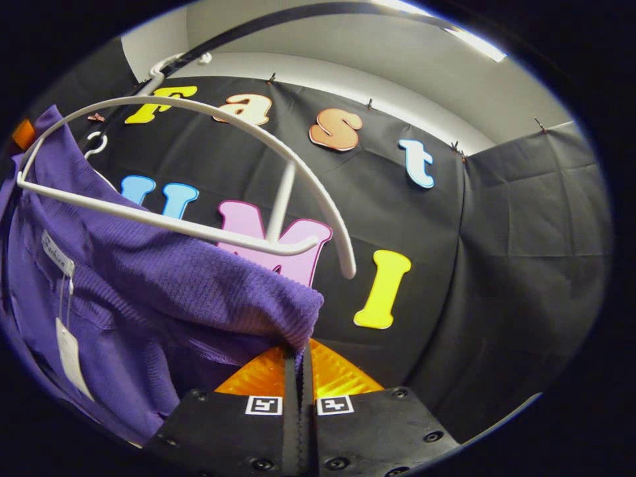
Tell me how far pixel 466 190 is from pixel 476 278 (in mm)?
542

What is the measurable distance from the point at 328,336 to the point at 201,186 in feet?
2.327

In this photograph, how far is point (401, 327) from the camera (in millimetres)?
726

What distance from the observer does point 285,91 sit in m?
0.760

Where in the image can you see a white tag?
(69, 355)

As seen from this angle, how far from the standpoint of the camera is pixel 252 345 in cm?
12.1

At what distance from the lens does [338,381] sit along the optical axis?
0.260ft

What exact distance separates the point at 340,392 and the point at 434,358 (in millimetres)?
965

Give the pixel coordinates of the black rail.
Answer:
(268,20)

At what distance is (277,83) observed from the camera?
2.513 feet

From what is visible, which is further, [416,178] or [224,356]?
[416,178]

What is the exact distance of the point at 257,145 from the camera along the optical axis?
66.9 cm

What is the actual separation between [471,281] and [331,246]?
67.9 cm

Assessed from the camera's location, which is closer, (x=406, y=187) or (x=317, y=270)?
(x=317, y=270)

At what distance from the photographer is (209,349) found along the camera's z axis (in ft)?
0.369

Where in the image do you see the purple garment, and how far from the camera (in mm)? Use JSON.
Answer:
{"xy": [137, 291], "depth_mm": 99}

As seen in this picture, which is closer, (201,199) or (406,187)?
(201,199)

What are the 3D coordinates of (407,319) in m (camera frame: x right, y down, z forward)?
(0.366, 0.360, 0.737)

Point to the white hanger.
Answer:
(242, 178)

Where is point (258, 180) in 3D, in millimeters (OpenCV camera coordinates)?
(-193, -217, 652)

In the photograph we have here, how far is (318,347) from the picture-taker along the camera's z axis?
0.117 meters
